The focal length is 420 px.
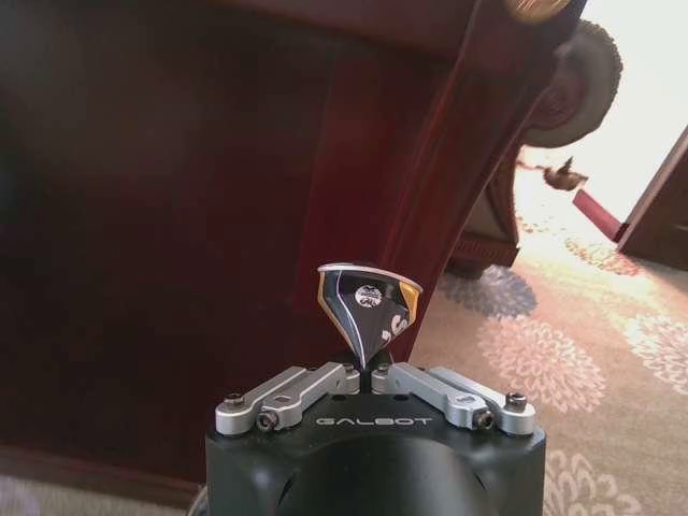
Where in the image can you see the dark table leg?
(430, 205)

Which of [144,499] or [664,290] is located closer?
[144,499]

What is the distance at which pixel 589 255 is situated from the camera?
187.1cm

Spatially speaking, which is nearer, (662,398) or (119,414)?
(119,414)

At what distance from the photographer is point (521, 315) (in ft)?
4.38

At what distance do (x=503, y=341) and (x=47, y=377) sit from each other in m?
1.09

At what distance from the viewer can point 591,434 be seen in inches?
38.09

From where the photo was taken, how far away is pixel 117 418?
673mm

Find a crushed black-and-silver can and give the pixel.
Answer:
(367, 305)

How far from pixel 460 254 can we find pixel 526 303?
0.30 m

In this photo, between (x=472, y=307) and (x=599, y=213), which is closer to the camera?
(x=472, y=307)

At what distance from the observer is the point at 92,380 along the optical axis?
0.72 metres

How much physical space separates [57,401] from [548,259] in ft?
5.65

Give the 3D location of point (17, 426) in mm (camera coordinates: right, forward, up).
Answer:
(-487, 633, -251)

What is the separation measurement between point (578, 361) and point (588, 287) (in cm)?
52.1

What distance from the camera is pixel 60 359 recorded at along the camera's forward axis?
745 mm

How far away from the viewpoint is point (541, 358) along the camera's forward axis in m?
1.17

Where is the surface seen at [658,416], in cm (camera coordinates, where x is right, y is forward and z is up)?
(81.9, 107.0, -39.9)

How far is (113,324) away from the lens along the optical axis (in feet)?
2.46
